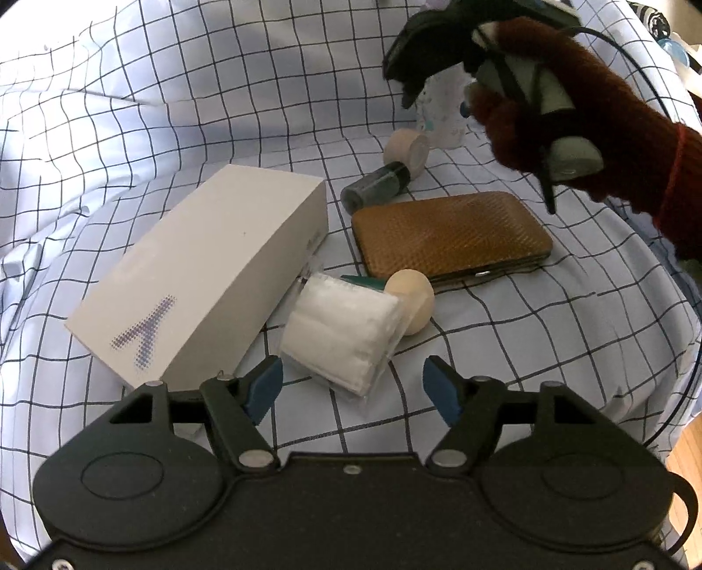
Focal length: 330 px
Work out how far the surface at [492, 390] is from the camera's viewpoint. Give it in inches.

3.4 in

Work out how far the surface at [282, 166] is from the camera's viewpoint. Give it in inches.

12.8 in

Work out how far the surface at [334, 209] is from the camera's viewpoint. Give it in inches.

10.8 in

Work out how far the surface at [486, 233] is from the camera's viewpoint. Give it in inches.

8.8 in

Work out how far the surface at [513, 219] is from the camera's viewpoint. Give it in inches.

9.2 in

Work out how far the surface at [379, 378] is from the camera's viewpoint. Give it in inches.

6.4 in

